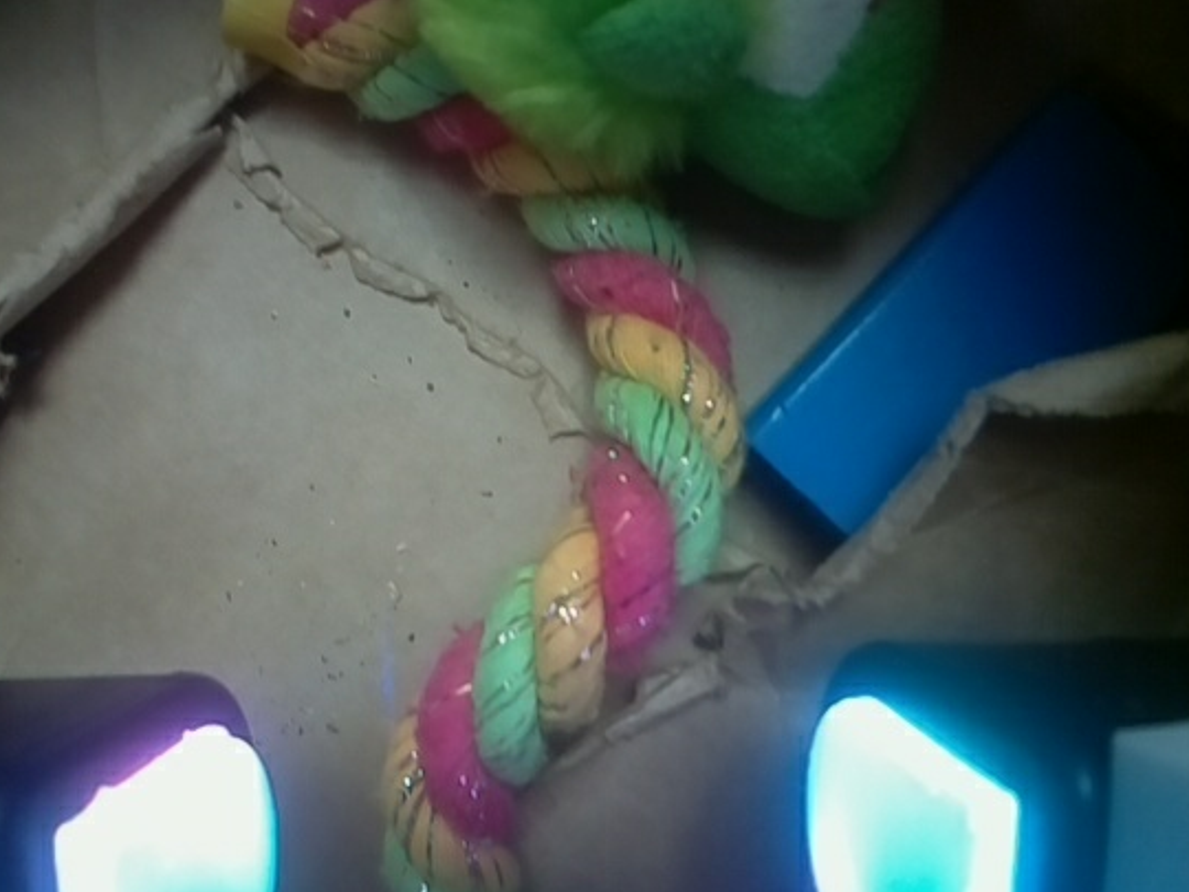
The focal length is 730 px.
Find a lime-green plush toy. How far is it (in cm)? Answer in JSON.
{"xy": [646, 38], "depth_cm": 6.7}
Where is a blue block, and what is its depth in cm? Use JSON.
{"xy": [954, 346], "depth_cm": 8.7}
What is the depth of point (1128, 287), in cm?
8.6
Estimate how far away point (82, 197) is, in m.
0.106
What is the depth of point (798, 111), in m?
0.076
